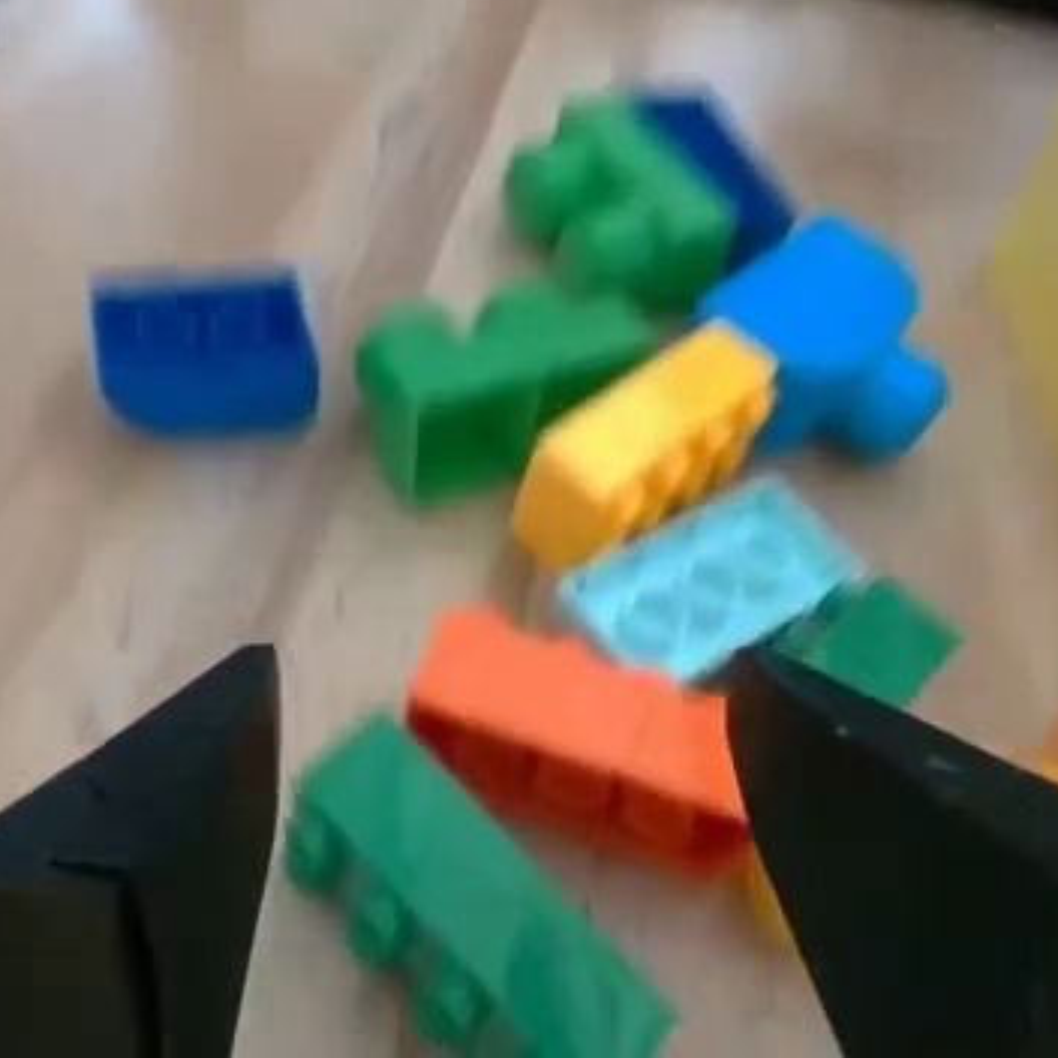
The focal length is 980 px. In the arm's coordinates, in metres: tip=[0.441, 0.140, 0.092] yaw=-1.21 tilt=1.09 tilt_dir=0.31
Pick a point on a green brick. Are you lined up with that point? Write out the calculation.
Green brick: pixel (464, 882)
Going straight down, the gripper lands at: (462, 858)
Error right in the picture: about 0.000 m
Error up in the picture: about -0.003 m
Picture right, in the arm's axes = (cos(yaw), sin(yaw)) = (cos(-1.21), sin(-1.21)) = (0.353, -0.936)
Picture up, in the arm's axes = (-sin(yaw), cos(yaw)) = (0.936, 0.353)
Move = error right * picture right + error up * picture up = 0.000 * (0.353, -0.936) + (-0.003) * (0.936, 0.353) = (-0.003, -0.001) m
Goal = tip + move = (0.441, 0.140) + (-0.003, -0.001) = (0.438, 0.139) m
Length of the move = sqrt((-0.003)^2 + (-0.001)^2) = 0.003 m
Lined up (within 0.02 m)? 0.003 < 0.02, so yes
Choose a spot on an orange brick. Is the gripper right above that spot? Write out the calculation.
Orange brick: pixel (566, 731)
Going straight down, the gripper lands at: (462, 858)
Error right in the picture: about 0.018 m
Error up in the picture: about 0.021 m
Picture right, in the arm's axes = (cos(yaw), sin(yaw)) = (cos(-1.21), sin(-1.21)) = (0.353, -0.936)
Picture up, in the arm's axes = (-sin(yaw), cos(yaw)) = (0.936, 0.353)
Move = error right * picture right + error up * picture up = 0.018 * (0.353, -0.936) + 0.021 * (0.936, 0.353) = (0.026, -0.009) m
Goal = tip + move = (0.441, 0.140) + (0.026, -0.009) = (0.467, 0.131) m
Length of the move = sqrt(0.026^2 + (-0.009)^2) = 0.028 m
Lined up (within 0.02 m)? 0.028 >= 0.02, so no
